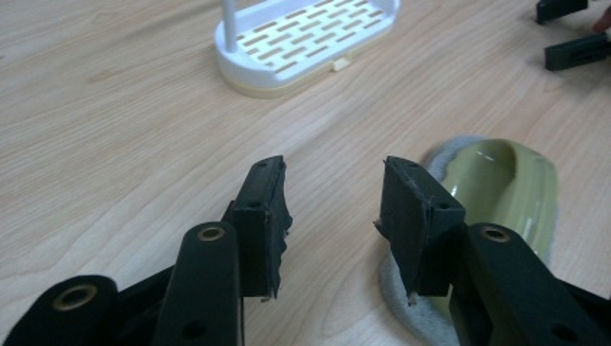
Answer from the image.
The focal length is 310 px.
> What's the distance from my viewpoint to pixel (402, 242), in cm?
8.9 centimeters
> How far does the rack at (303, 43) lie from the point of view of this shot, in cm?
24.4 centimeters
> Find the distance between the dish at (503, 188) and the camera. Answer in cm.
15.8 centimeters
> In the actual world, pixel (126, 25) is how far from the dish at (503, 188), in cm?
29.1 centimeters
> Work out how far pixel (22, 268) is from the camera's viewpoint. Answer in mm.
157 millimeters
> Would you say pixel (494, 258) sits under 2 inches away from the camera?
no
